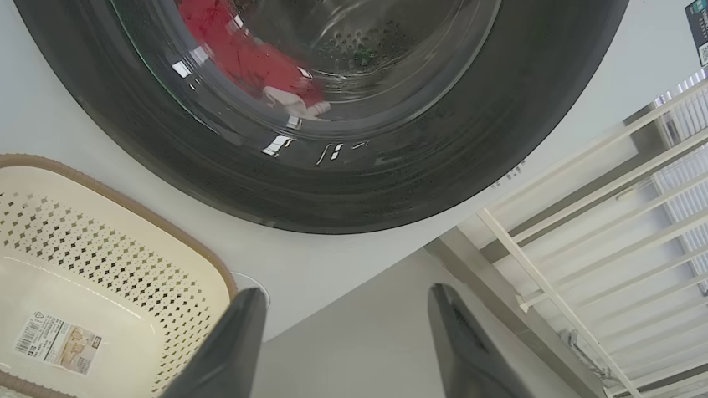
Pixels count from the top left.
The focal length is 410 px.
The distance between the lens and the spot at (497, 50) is 13.3 inches.
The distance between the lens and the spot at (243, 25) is 15.8 inches.
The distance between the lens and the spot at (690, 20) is 13.3 inches.
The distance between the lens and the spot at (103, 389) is 17.0 inches.
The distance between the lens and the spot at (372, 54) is 15.8 inches.
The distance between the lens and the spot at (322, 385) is 26.6 inches.
